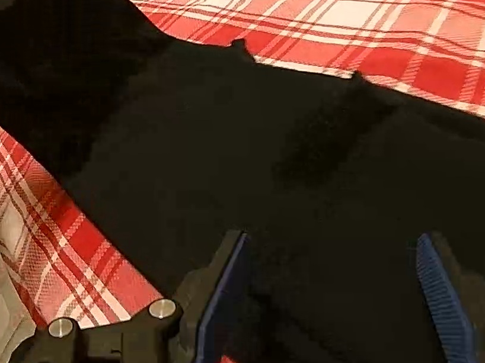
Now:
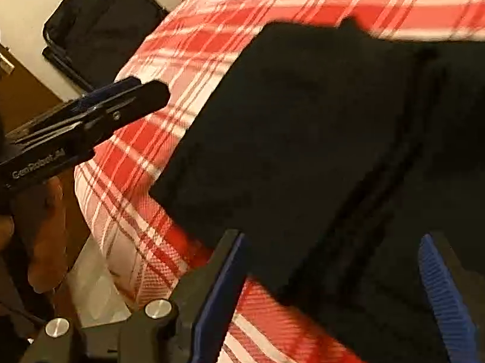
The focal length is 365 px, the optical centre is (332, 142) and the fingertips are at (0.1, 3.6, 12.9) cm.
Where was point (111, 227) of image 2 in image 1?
[4, 199]
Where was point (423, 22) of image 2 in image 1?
[303, 56]
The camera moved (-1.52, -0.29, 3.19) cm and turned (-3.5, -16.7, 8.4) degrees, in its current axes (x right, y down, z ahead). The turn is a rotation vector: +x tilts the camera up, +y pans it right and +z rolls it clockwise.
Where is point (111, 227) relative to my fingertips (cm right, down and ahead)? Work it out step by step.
Match in image 1: (4, 199)
Lens distortion: too large to triangulate
Estimated depth ≈ 28.2 cm
Right of the camera ≈ -20.1 cm
Down from the camera ≈ 7.7 cm
From the fingertips = (right, down, depth) - fingertips = (-20.1, 7.7, 28.2) - (0.1, 3.6, 12.9) = (-20.2, 4.1, 15.3) cm
Between the fingers? no
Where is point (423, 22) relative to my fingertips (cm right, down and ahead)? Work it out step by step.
Match in image 1: (303, 56)
Lens distortion: too large to triangulate
Estimated depth ≈ 22.9 cm
Right of the camera ≈ 6.1 cm
Down from the camera ≈ -8.0 cm
From the fingertips = (right, down, depth) - fingertips = (6.1, -8.0, 22.9) - (0.1, 3.6, 12.9) = (6.0, -11.6, 10.0) cm
Between the fingers? no
